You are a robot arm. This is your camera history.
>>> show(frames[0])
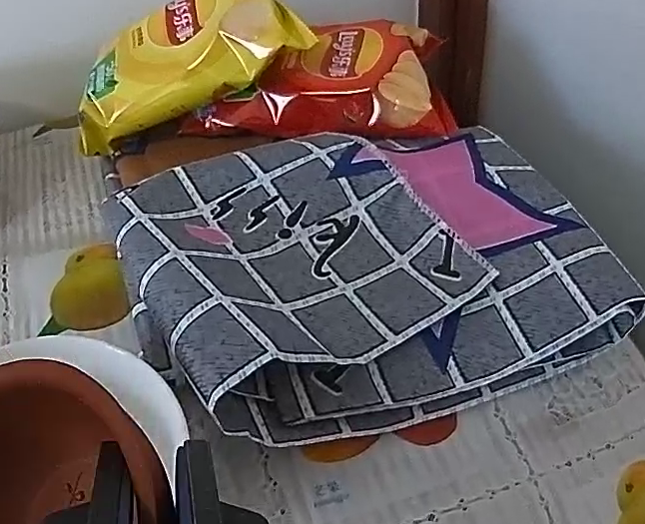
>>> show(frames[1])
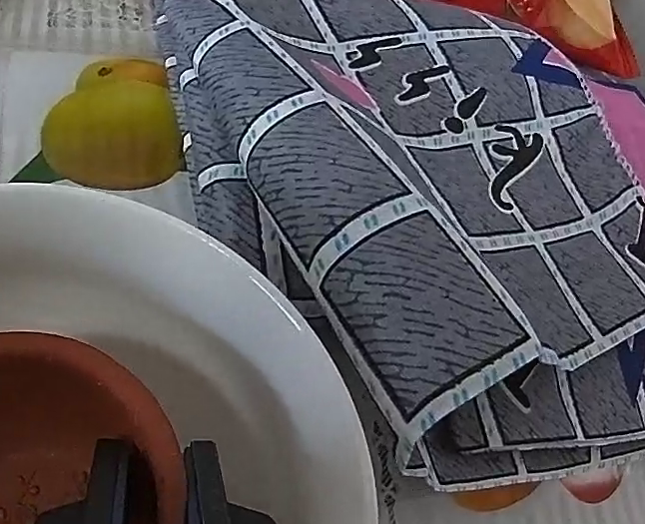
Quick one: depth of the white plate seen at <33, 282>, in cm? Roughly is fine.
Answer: ~12 cm
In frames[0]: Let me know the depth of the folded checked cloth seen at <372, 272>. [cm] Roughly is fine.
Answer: ~33 cm
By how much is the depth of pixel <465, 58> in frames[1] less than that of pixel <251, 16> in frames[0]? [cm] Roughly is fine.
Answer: 16 cm
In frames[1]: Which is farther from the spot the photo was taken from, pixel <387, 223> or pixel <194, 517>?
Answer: Pixel <387, 223>
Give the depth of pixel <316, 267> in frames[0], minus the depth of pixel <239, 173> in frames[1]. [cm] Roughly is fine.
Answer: 15 cm
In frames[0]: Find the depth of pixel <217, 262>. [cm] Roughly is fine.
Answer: ~30 cm
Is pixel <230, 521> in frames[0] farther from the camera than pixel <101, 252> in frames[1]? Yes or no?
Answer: No
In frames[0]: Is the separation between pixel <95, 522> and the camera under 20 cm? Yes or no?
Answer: Yes
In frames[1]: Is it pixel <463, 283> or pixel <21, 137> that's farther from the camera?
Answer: Pixel <21, 137>
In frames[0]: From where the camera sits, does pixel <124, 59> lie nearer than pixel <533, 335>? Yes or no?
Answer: No
